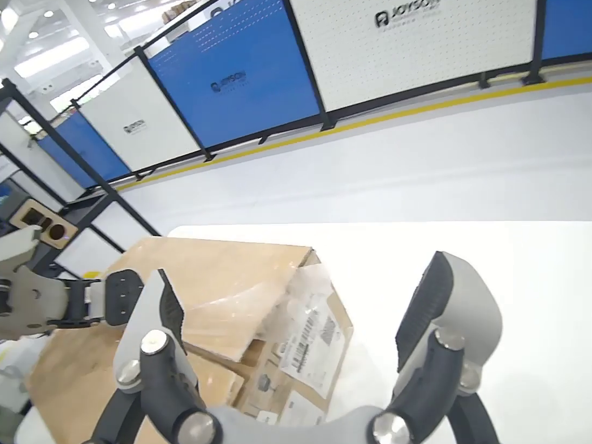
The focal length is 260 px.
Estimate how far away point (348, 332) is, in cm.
33.7
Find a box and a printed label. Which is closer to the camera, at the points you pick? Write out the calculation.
Box: at (267, 329), depth ≈ 20.3 cm
Printed label: at (312, 351), depth ≈ 26.0 cm
Depths: 20.3 < 26.0
Closer to the camera: box
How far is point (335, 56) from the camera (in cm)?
195.9
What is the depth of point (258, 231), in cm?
58.7
